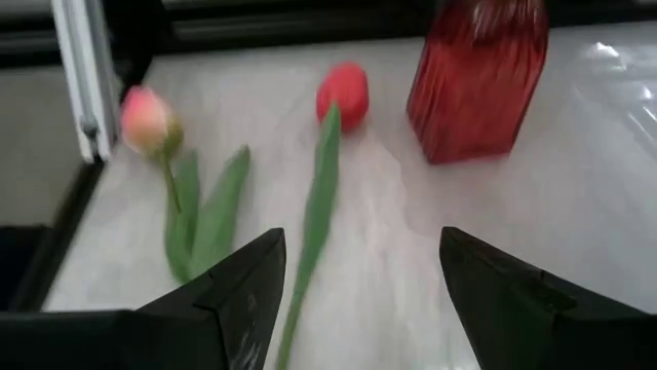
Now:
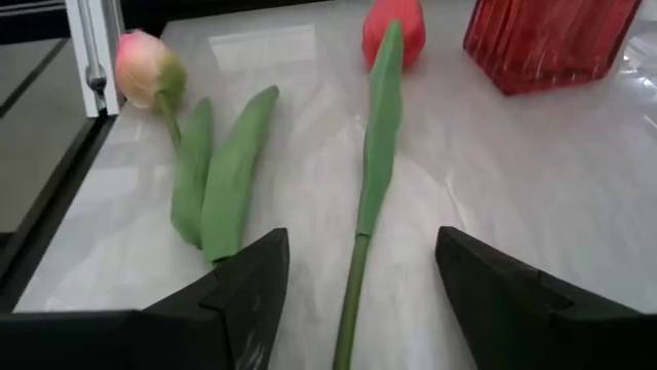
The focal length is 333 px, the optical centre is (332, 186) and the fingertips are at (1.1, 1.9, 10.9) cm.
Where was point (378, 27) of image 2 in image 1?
[325, 101]
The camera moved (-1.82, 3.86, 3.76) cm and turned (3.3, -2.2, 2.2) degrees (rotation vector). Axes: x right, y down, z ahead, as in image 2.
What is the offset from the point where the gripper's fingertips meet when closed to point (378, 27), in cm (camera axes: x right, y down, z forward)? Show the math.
Match in image 1: (325, 101)
Lens distortion: small
Corrected for the turn = (325, 101) rotated by (-3.3, 2.2, -2.2) degrees = (335, 121)
Parallax in y = 121 - 27 = 94 px
Pixels from centre = 121 - 186 = -65 px
Depth = (focal length × move down - pixels from centre × move ahead) / parallax = (333 × 3.86 - (-65) × 3.76) / 94 = (1285.38 - (-244.4)) / 94 = 1529.78 / 94 = 16.3 cm
Right of the camera = (x - centre x) × depth / focal length = (378 - 332) × 16.3 / 333 = 2.3 cm
Down from the camera = (y - centre y) × depth / focal length = (27 - 186) × 16.3 / 333 = -7.8 cm
From the fingertips = (right, down, depth) - fingertips = (2.3, -7.8, 16.3) - (1.1, 1.9, 10.9) = (1.2, -9.7, 5.4) cm
Between the fingers? no
